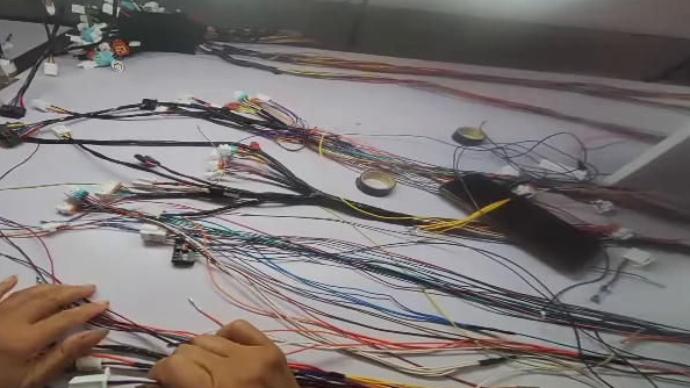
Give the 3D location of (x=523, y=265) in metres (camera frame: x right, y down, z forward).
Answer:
(0.176, 0.099, 0.453)

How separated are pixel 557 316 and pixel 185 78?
676 millimetres

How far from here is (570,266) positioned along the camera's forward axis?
469mm

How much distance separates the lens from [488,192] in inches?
20.38

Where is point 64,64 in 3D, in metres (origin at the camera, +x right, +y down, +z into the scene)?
(-0.531, -0.335, 0.582)

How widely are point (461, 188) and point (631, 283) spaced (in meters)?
0.199

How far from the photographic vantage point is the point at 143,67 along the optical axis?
2.041 ft

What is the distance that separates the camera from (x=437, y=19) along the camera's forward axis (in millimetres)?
1558

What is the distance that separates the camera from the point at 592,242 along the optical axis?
50.1 cm

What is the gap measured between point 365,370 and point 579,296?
0.820 feet

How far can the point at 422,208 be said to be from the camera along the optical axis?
477 mm

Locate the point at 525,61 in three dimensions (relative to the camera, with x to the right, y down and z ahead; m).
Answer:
(0.674, -0.701, 1.686)

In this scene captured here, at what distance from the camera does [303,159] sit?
0.496 metres

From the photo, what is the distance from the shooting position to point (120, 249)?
18.53 inches

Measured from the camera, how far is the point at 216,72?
0.653 m
